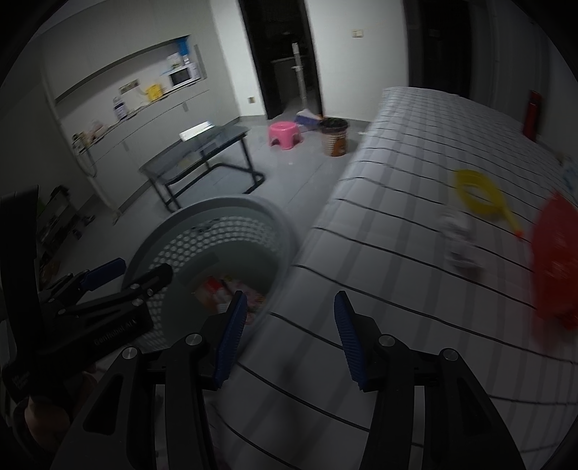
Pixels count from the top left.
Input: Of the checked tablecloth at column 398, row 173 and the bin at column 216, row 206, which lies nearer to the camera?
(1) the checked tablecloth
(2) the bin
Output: 1
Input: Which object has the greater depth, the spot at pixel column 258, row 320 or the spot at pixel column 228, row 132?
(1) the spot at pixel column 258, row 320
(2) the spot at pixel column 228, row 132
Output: 2
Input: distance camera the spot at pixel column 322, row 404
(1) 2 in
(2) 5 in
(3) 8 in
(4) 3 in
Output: 2
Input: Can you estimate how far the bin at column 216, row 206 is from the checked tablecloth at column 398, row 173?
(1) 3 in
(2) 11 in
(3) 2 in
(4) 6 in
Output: 2
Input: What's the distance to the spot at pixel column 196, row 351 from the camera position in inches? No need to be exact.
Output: 3 in
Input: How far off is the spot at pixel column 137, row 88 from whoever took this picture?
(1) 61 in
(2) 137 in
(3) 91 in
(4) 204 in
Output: 1
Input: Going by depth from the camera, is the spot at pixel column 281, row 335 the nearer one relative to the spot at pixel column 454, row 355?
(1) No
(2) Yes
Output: 1
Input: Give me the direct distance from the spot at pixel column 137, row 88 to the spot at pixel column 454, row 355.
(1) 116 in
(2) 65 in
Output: 1
